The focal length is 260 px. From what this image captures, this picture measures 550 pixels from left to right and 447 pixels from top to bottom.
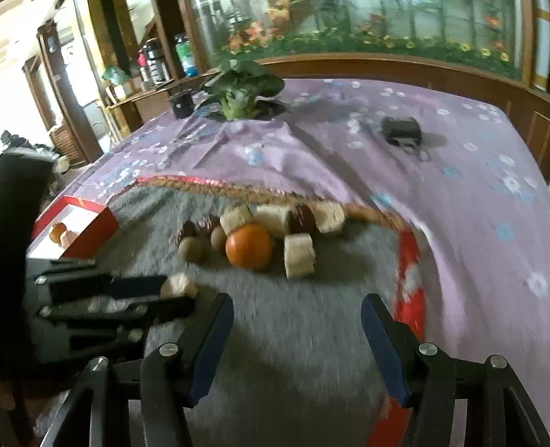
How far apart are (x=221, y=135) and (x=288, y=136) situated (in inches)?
5.62

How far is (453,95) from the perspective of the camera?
0.395 meters

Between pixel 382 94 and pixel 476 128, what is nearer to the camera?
pixel 476 128

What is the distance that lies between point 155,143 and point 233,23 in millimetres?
1173

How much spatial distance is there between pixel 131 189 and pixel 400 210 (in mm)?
347

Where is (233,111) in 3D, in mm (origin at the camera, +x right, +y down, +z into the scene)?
(-74, -194, 410)

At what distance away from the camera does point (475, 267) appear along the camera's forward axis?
0.491ft

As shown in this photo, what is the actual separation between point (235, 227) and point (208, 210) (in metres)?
0.082

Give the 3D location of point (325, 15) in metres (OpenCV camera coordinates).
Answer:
(0.227, -1.053, 0.961)

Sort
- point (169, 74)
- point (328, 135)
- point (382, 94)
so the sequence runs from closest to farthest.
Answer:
point (328, 135) → point (382, 94) → point (169, 74)

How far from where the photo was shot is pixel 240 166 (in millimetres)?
309

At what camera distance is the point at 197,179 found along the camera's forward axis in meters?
0.298

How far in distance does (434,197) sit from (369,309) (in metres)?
0.170

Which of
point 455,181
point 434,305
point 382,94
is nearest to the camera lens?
point 434,305

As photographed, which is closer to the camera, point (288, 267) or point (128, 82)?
point (288, 267)

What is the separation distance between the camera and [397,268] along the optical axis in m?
0.159

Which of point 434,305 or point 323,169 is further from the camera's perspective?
point 323,169

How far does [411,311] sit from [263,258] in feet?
0.350

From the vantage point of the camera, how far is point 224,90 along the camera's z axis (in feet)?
1.335

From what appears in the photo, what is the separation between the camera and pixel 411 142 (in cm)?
28.0

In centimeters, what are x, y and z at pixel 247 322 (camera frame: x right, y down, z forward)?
(-1.9, 6.6, 16.3)

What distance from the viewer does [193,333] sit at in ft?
0.272

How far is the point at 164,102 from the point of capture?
145.5 cm
